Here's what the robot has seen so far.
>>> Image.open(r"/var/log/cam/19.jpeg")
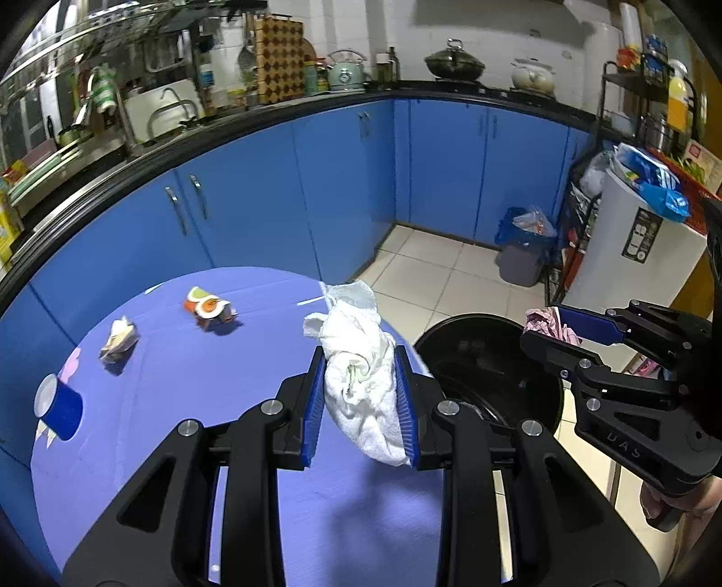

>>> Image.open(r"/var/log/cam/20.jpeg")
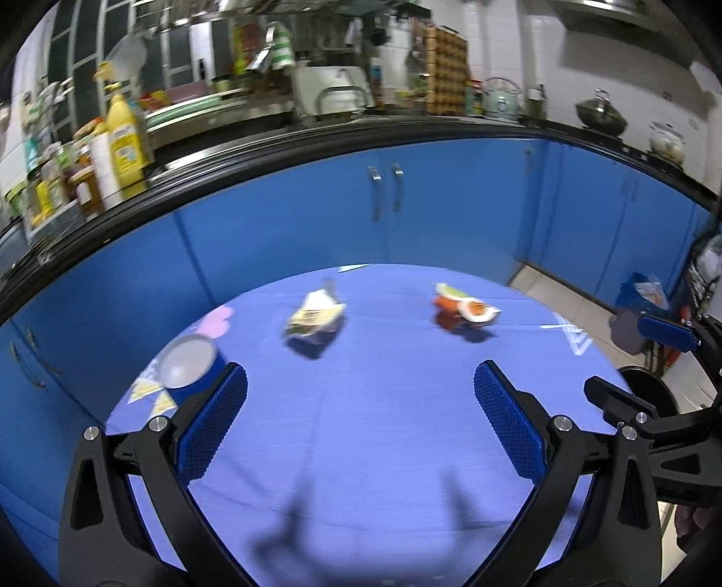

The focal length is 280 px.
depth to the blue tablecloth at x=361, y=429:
21.0 cm
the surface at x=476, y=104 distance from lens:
120.9 cm
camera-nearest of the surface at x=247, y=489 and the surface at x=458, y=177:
The surface at x=247, y=489
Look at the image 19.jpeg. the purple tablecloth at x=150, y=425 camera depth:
20.0 cm
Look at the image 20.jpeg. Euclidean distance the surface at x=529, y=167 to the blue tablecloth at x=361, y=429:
113.4 cm
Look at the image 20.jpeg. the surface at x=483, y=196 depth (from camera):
75.9 cm
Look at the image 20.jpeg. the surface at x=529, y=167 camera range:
88.7 cm
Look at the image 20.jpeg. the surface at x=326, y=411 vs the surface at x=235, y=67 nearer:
The surface at x=326, y=411
